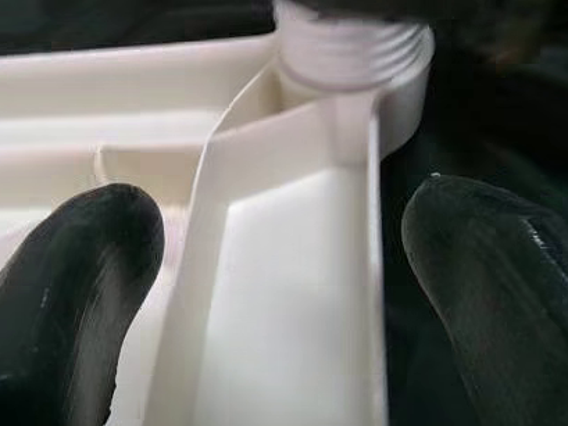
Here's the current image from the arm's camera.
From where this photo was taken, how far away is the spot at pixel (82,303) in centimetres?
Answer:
6.5 centimetres.
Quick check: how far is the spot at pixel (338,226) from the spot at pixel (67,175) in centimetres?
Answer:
10.3 centimetres.
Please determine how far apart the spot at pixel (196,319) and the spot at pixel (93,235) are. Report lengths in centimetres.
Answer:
10.2 centimetres.
